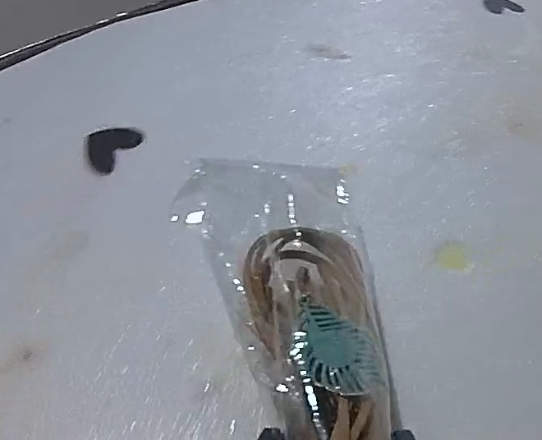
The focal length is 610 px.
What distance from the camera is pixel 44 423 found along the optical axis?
0.582 feet

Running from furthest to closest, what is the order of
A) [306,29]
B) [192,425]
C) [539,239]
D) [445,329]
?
[306,29]
[539,239]
[445,329]
[192,425]

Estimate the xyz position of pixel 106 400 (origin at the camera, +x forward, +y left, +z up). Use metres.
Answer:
(0.183, 0.053, -0.055)

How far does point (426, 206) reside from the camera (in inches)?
9.32

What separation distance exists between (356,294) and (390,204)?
76mm

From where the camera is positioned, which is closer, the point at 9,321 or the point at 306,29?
the point at 9,321

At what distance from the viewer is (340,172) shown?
0.250 meters

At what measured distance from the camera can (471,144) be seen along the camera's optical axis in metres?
0.264

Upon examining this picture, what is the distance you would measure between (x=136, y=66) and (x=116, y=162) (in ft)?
0.255

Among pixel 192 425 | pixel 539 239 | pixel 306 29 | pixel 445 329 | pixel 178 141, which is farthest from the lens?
pixel 306 29

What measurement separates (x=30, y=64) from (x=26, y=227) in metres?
0.132

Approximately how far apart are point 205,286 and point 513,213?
125mm

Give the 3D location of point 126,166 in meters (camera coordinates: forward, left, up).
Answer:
(0.257, 0.062, 0.024)

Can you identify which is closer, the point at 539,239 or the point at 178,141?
the point at 539,239

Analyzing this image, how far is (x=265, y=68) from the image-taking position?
1.003 ft

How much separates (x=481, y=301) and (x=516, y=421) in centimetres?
4.7

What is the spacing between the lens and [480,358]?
0.620ft

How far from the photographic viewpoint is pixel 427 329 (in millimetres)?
197

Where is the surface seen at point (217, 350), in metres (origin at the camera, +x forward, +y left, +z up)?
(0.194, 0.018, -0.042)

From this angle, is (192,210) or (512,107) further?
(512,107)

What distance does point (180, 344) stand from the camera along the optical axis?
0.196 meters

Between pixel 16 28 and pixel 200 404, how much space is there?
887 millimetres

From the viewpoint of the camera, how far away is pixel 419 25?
338 millimetres
